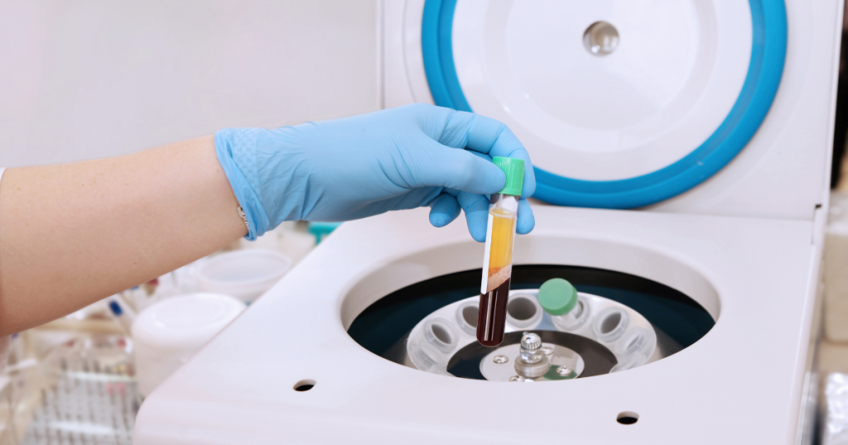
(1) Actual length of the test tube at column 498, row 253, please. Give it in cm. Tell me briefly.
Solution: I'd guess 9.5 cm.
(2) The test tube at column 498, row 253 less wide than 3 cm?
Solution: yep
(3) What is the longest measurement of the white plastic lid at column 183, row 322, in cm? Tell me briefly.
Solution: It's about 8.4 cm long.
(4) From the camera's point of view, is the white plastic lid at column 183, row 322 or the blue nitrile glove farther away? Tell me briefly.
Solution: The farther one is the white plastic lid.
(5) Depth reading at the test tube at column 498, row 253, in cm? Tell me briefly.
Solution: Depth: 39.4 cm.
